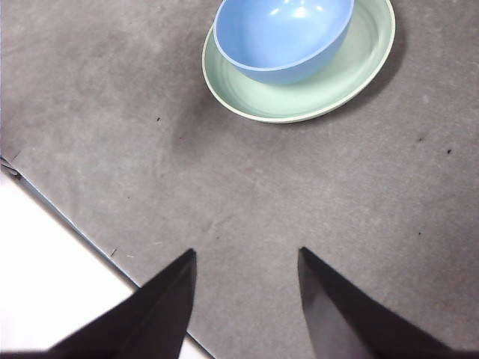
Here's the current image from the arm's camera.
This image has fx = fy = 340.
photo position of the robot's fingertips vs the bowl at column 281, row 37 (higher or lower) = Lower
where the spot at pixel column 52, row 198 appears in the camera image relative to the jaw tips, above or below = Above
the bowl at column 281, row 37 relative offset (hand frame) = Right: 4 centimeters, up: 8 centimeters, forward: 30 centimeters
